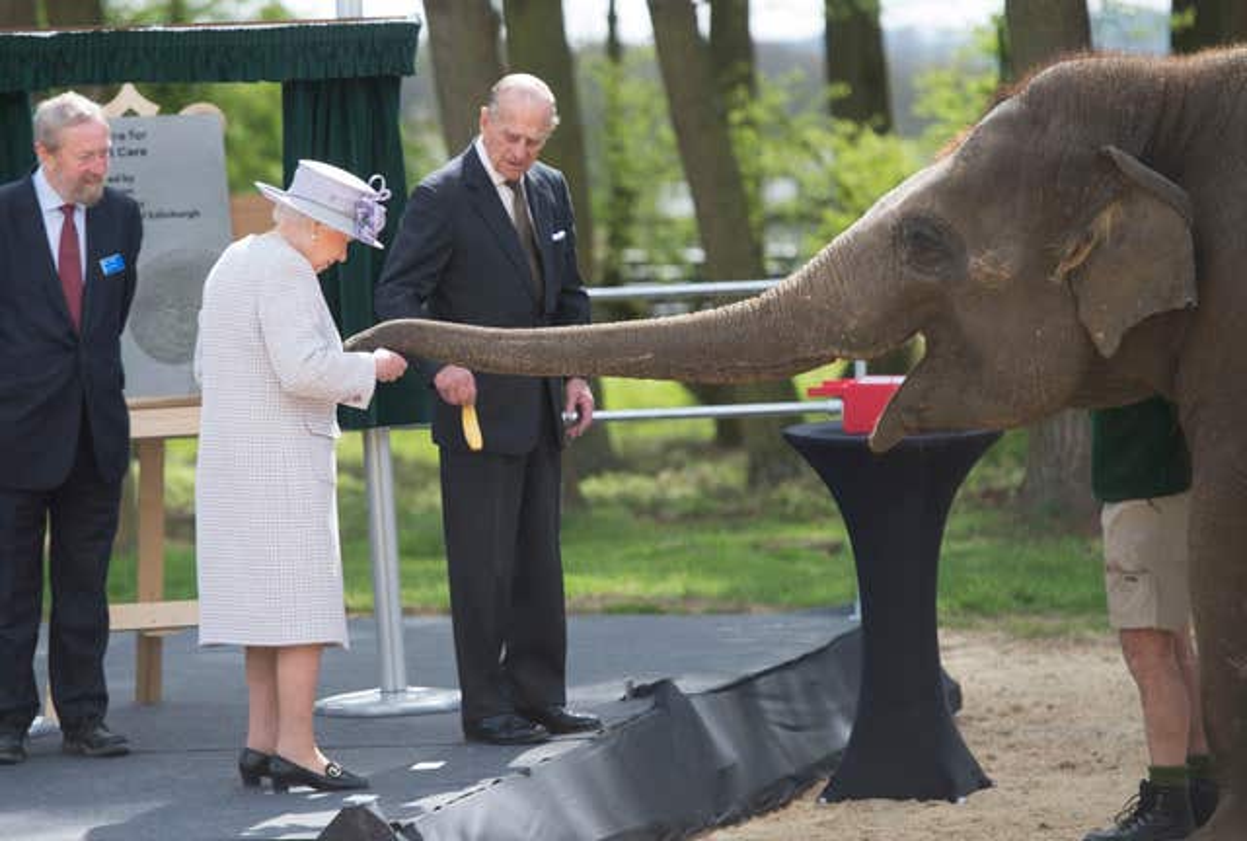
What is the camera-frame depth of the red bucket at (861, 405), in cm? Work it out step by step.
Edge pixels: (807, 393), (902, 382)
Physical size parallel to the image plane ≈ 31.7 cm
Apparent size = √((902 − 807)² + (393 − 382)²) = 96 px
Focal length ≈ 4830 px
Depth = focal length × physical size ÷ apparent size = 4830 × 31.7 ÷ 96 = 1594.9 cm
